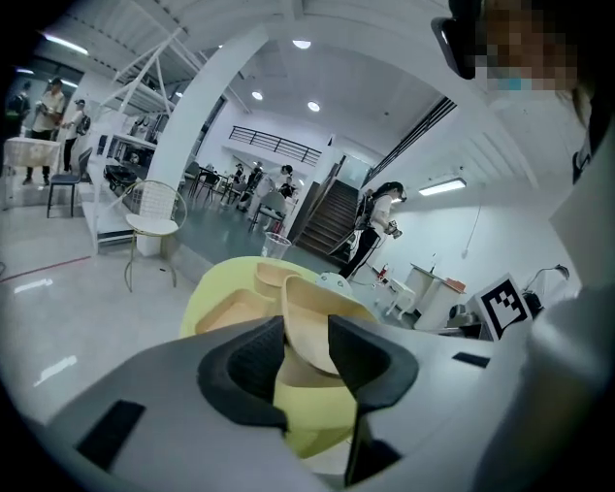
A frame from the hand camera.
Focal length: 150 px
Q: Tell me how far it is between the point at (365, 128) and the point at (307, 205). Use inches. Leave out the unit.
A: 211.7
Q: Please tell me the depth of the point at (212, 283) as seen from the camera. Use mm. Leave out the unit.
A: 310
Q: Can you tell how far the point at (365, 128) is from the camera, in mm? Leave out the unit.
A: 4998
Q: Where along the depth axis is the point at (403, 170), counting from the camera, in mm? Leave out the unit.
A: 2651
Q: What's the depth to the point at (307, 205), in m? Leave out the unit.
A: 2.708
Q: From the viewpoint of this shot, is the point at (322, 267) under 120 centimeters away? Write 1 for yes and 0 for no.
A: 0
